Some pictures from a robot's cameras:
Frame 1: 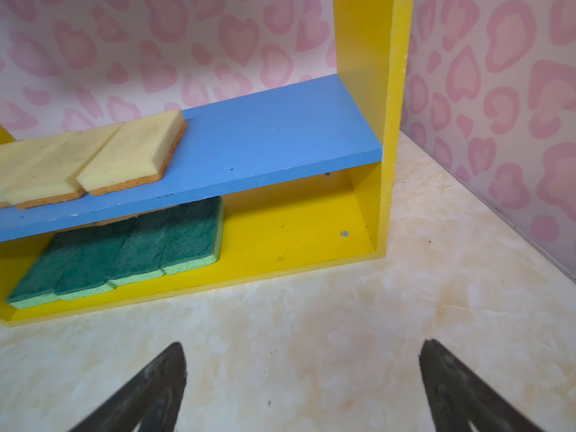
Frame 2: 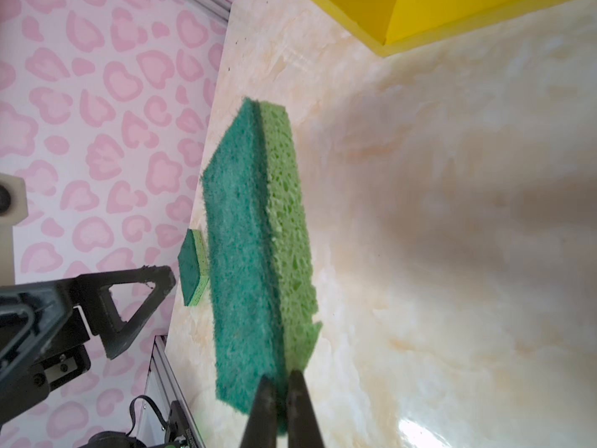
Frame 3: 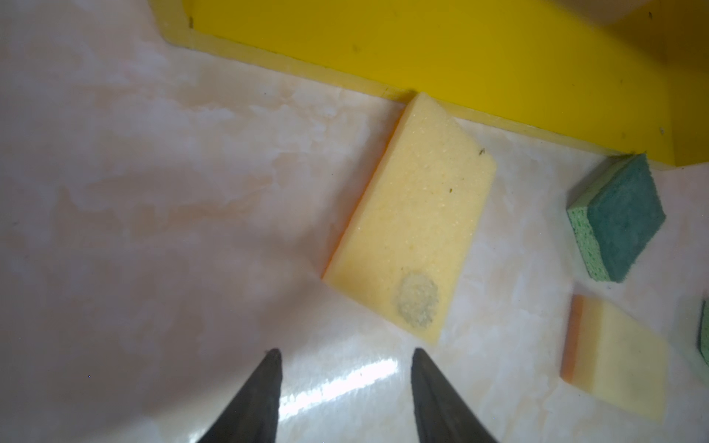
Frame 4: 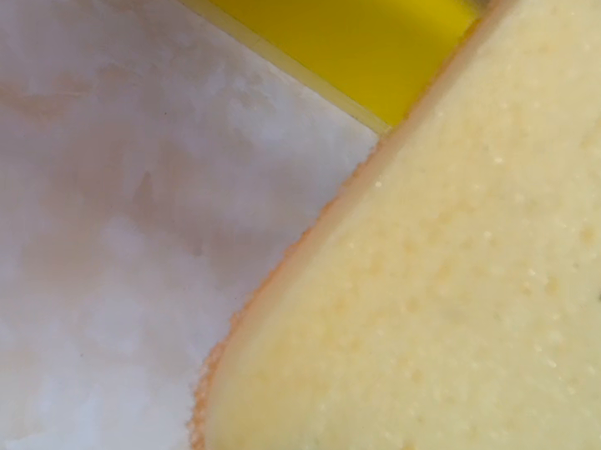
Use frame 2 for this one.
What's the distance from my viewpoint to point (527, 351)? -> 13.6 centimeters
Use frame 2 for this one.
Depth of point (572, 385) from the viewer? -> 12.3 centimeters
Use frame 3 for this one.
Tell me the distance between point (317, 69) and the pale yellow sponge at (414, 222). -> 9.1 centimeters
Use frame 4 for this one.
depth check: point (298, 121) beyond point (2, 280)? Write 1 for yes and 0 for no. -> 1
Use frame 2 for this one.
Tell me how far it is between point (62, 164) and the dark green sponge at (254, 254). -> 61.3 centimeters
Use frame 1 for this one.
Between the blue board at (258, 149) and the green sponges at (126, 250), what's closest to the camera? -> The blue board
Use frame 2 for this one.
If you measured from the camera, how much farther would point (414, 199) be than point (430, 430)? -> 3.3 centimeters
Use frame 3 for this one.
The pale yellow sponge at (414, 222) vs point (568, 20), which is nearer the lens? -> The pale yellow sponge at (414, 222)
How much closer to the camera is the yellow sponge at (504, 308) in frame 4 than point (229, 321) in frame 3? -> 2.1 centimeters
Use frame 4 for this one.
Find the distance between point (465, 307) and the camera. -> 9.3 centimeters
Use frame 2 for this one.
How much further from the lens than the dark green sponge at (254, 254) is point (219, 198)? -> 3.3 centimeters
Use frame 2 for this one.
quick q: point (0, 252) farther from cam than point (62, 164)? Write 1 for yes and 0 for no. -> 0
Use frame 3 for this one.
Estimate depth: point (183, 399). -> 10.7 centimeters
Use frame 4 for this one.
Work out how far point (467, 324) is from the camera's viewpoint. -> 9.3 centimeters
